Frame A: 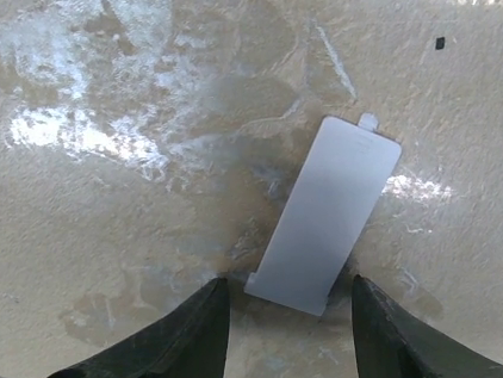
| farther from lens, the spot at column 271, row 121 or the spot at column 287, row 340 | The spot at column 287, row 340. |
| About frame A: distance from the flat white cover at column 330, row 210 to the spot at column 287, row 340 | 0.05 m. |
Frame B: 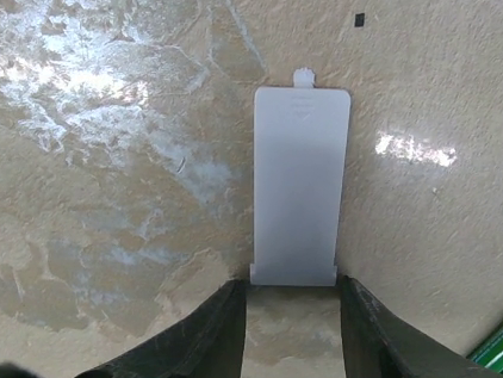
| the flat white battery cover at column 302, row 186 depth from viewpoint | 0.13 m. |
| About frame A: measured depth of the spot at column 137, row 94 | 0.13 m. |
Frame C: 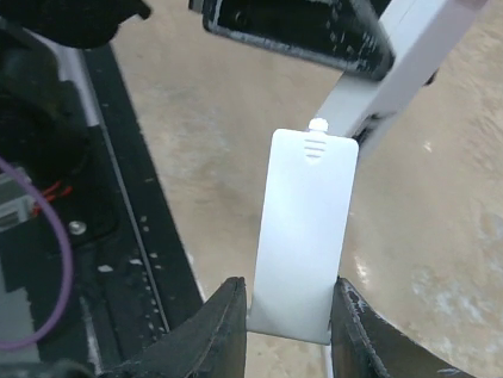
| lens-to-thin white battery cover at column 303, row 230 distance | 0.13 m. |
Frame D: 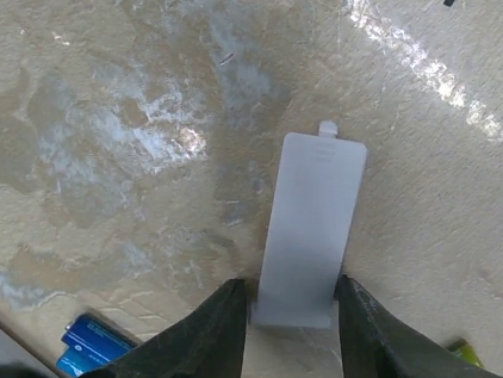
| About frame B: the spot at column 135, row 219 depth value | 0.14 m. |
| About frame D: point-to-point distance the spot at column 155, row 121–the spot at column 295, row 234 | 0.05 m. |
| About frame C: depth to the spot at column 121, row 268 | 0.45 m. |
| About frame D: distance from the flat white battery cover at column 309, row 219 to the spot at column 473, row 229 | 0.05 m. |
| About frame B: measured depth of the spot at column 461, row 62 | 0.11 m. |
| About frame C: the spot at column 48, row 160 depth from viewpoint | 0.44 m. |
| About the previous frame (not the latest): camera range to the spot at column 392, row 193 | 0.44 m. |
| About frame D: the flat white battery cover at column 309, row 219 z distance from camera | 0.14 m. |
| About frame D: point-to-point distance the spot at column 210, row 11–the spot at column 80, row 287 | 0.09 m. |
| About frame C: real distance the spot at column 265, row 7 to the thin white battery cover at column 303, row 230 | 0.11 m. |
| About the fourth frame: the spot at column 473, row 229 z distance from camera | 0.14 m. |
